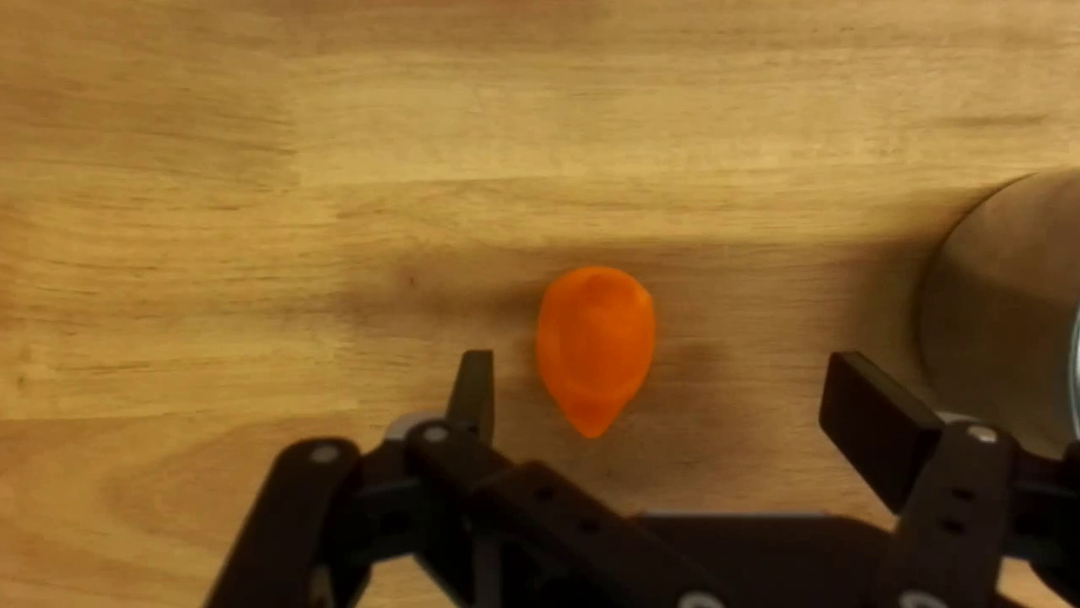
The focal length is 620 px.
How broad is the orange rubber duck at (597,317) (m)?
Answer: Something like 0.035 m.
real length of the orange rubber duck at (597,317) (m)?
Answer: It comes to about 0.053 m.
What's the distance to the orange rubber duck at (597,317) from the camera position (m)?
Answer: Roughly 0.180 m from the viewpoint.
